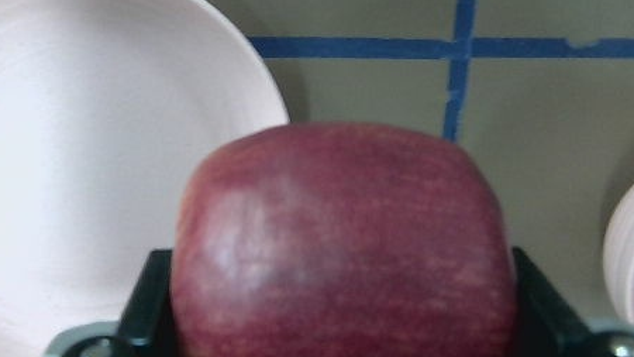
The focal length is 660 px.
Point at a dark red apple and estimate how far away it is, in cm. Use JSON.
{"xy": [343, 287], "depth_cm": 11.6}
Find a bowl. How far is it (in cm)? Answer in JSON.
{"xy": [27, 120], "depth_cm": 30.4}
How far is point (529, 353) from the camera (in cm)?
10.5
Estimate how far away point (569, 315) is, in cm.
11.7
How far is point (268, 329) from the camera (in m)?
0.115
